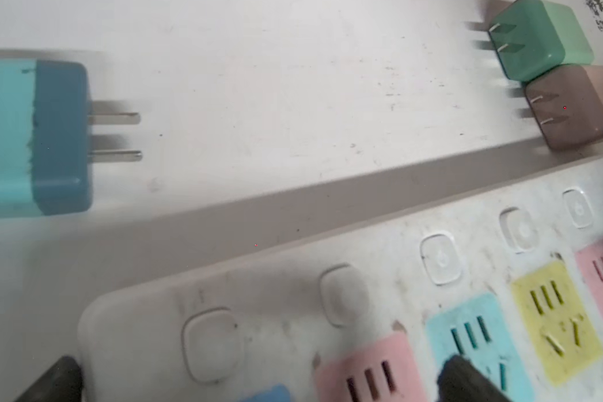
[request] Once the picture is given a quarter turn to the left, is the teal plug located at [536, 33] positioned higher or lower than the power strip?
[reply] higher
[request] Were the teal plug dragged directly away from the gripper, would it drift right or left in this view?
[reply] right
